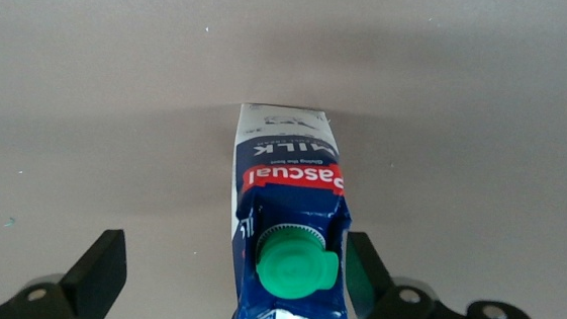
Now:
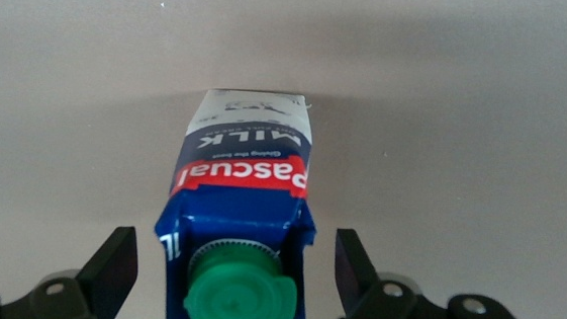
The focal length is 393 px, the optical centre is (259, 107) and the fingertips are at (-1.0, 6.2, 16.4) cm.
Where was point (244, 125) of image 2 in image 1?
[287, 137]
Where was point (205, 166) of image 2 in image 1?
[267, 169]
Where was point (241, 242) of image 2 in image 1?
[297, 226]
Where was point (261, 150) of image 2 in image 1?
[307, 158]
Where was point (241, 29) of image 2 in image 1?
[272, 52]
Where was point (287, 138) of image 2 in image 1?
[324, 149]
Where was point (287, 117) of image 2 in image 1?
[318, 132]
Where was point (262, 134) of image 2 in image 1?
[304, 145]
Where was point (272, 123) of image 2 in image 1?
[308, 136]
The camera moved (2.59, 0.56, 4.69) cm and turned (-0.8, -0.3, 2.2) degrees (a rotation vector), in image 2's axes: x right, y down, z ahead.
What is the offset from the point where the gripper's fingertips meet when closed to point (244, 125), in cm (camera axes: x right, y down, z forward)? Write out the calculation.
Same point in image 1: (287, 137)
Lens distortion: small
Corrected for the turn = (287, 137) rotated by (0.8, 0.3, -2.2) degrees = (290, 130)
Disparity in x = 290 - 244 = 46 px
Pixels from centre = 290 - 259 = 31 px
Depth = (focal length · move right - pixels from centre · move ahead) / disparity = (393 · 2.59 - 31 · 4.69) / 46 = (1017.87 - 145.39) / 46 = 872.48 / 46 = 19.0 cm
Right of the camera = (x - centre x) · depth / focal length = (244 - 259) · 19.0 / 393 = -0.7 cm
Down from the camera = (y - centre y) · depth / focal length = (125 - 107) · 19.0 / 393 = 0.9 cm
From the fingertips = (right, down, depth) - fingertips = (-0.7, 0.9, 19.0) - (-1.0, 6.2, 16.4) = (0.3, -5.3, 2.6) cm
Between the fingers? no
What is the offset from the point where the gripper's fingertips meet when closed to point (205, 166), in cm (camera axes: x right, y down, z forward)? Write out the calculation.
Same point in image 1: (267, 169)
Lens distortion: small
Corrected for the turn = (267, 169) rotated by (0.8, 0.3, -2.2) degrees = (271, 163)
Disparity in x = 271 - 205 = 66 px
Pixels from centre = 271 - 259 = 12 px
Depth = (focal length · move right - pixels from centre · move ahead) / disparity = (393 · 2.59 - 12 · 4.69) / 66 = (1017.87 - 56.28) / 66 = 961.59 / 66 = 14.6 cm
Right of the camera = (x - centre x) · depth / focal length = (205 - 259) · 14.6 / 393 = -2.0 cm
Down from the camera = (y - centre y) · depth / focal length = (166 - 107) · 14.6 / 393 = 2.2 cm
From the fingertips = (right, down, depth) - fingertips = (-2.0, 2.2, 14.6) - (-1.0, 6.2, 16.4) = (-1.0, -4.0, -1.8) cm
Between the fingers? no
